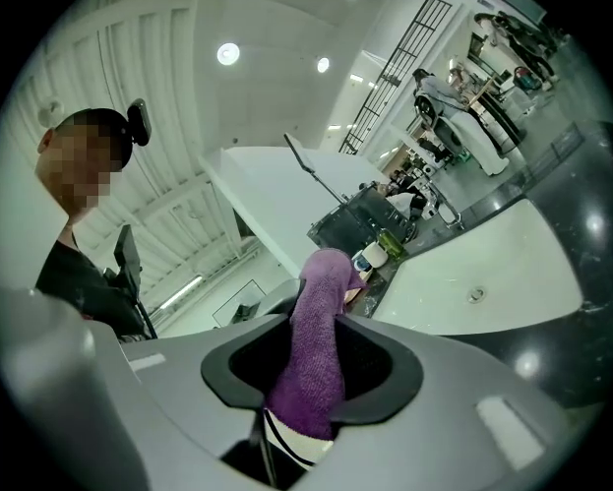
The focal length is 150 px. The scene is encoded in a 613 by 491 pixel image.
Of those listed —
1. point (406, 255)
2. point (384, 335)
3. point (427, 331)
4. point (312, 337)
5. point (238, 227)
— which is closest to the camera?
point (384, 335)

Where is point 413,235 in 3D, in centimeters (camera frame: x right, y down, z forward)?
(148.9, -13.6, 180.4)

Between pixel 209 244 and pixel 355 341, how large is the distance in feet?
11.722

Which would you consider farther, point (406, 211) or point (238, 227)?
point (238, 227)

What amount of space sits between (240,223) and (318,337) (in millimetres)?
3180

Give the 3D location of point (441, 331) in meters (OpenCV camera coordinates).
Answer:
(0.214, 0.139, 0.169)

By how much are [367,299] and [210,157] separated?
1774 mm

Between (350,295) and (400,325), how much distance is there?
0.314 meters

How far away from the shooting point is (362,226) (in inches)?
60.40

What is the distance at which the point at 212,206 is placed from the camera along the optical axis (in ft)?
7.170

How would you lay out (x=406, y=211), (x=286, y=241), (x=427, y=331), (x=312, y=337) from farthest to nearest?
(x=406, y=211), (x=286, y=241), (x=427, y=331), (x=312, y=337)

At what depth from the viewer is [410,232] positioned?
6.033 ft

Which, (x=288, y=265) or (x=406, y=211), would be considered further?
(x=406, y=211)

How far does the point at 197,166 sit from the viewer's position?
60.42 inches

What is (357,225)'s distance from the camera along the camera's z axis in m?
1.525

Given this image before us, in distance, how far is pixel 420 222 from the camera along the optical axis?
201.6cm

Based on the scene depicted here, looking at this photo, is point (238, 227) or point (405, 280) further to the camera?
point (238, 227)

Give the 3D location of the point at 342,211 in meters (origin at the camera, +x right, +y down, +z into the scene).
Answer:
(0.389, -0.370, 1.550)

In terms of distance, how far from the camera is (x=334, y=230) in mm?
1467

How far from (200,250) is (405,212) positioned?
161.00 inches

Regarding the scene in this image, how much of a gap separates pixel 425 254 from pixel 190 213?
107.98 inches

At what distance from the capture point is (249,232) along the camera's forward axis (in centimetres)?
345.7

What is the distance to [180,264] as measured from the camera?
8.454ft
